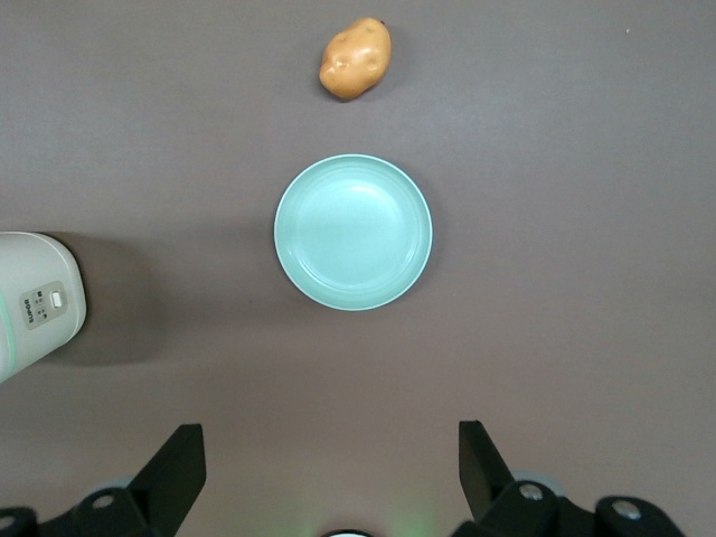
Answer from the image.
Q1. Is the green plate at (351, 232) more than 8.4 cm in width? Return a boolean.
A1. true

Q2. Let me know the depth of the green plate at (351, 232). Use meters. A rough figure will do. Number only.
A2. 0.56

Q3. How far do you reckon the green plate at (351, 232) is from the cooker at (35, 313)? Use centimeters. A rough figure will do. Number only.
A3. 38

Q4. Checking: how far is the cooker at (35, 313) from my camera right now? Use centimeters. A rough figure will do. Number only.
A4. 48

